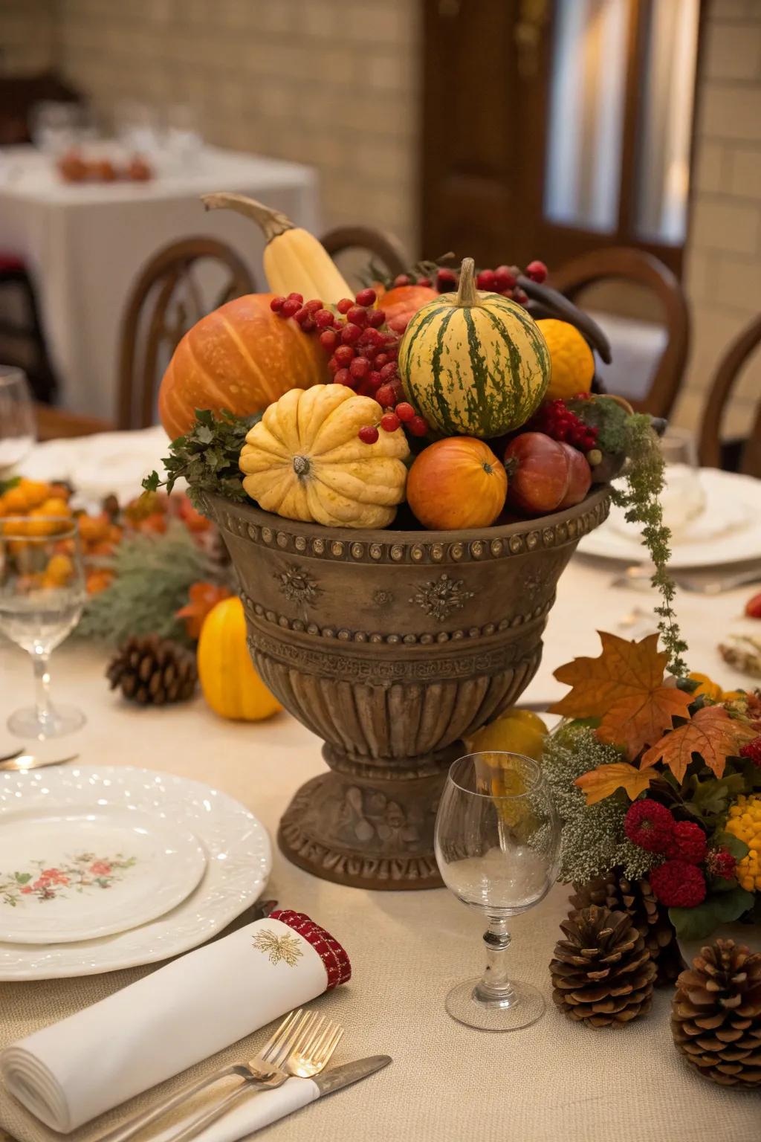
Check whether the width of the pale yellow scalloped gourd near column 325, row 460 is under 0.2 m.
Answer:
yes
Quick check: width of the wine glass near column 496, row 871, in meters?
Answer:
It's about 0.076 m across.
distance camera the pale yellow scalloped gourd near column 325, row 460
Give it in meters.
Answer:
Somewhere near 1.444 m.
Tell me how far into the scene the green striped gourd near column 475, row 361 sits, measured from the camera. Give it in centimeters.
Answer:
About 144.7 cm.
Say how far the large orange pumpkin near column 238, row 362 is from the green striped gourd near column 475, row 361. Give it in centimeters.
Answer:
About 21.0 cm.
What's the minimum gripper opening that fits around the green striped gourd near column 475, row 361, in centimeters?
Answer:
I'd estimate 10.7 cm.
